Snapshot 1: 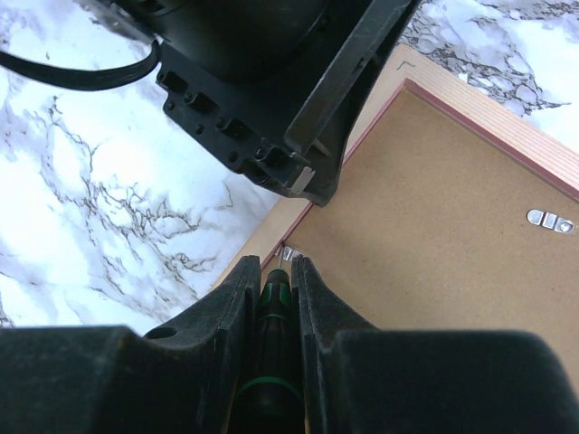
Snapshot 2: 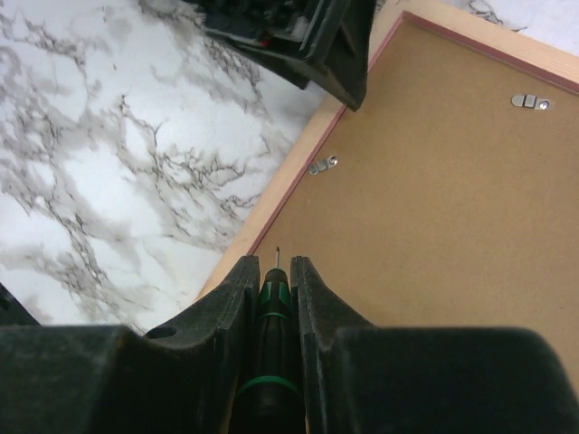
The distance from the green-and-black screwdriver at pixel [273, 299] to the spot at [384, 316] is 14.7 cm.
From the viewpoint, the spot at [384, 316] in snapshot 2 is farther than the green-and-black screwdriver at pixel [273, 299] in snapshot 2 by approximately 12.4 cm.
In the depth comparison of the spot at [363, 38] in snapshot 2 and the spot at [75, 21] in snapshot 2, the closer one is the spot at [363, 38] in snapshot 2.
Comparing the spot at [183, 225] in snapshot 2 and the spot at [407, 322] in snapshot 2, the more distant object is the spot at [183, 225] in snapshot 2.
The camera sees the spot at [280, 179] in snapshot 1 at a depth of 10.7 cm.
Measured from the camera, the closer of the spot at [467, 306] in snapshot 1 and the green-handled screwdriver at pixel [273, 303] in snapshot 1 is the green-handled screwdriver at pixel [273, 303] in snapshot 1.
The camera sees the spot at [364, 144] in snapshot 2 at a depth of 25.8 cm.
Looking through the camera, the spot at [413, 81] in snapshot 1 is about 19.8 cm away.
